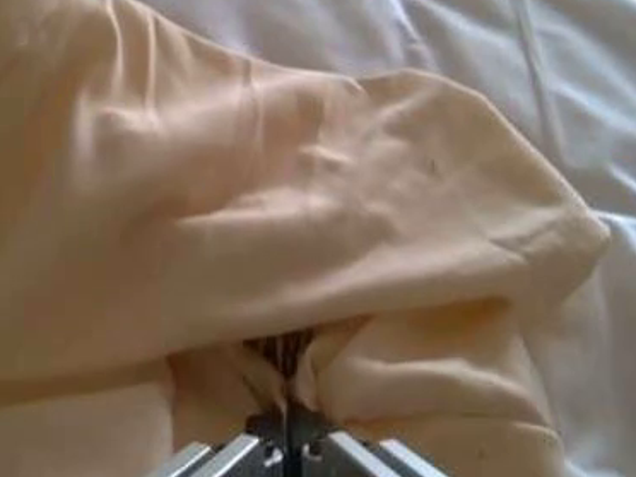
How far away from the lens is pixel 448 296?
0.219 m

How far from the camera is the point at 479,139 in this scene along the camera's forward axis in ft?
0.907

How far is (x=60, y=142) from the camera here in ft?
0.670

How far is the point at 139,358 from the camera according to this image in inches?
8.20

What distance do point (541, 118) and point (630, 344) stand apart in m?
0.125

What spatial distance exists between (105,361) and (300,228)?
86 millimetres

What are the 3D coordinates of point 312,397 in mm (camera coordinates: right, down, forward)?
(-3, 46, 214)

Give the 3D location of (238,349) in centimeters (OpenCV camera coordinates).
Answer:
(-3.3, 3.4, 22.5)

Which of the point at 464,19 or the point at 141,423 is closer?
the point at 141,423

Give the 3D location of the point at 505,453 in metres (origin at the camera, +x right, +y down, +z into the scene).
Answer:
(0.061, 0.054, 0.193)

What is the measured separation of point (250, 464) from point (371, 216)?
0.351 ft

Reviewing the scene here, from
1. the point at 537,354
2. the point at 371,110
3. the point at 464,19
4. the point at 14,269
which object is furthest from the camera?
the point at 464,19

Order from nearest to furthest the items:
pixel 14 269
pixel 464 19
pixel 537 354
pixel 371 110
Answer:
pixel 14 269
pixel 537 354
pixel 371 110
pixel 464 19

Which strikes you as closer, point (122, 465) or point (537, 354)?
point (122, 465)

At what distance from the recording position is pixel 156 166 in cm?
21.6

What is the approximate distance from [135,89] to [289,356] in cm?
11.4

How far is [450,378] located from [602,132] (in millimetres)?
188

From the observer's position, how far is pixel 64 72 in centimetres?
21.8

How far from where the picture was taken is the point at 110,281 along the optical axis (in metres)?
0.205

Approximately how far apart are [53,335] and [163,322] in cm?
4.1

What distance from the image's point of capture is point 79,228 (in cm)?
19.7

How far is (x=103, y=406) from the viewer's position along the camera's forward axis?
0.203m
